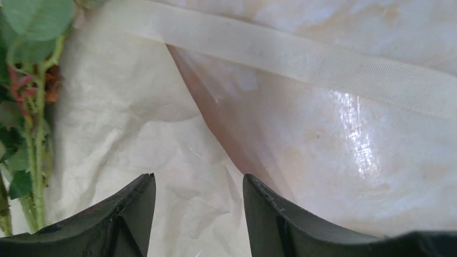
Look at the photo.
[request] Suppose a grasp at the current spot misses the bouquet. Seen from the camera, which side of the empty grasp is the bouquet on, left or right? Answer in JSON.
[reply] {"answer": "left"}
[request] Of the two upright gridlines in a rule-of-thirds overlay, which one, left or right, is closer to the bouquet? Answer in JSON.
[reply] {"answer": "left"}
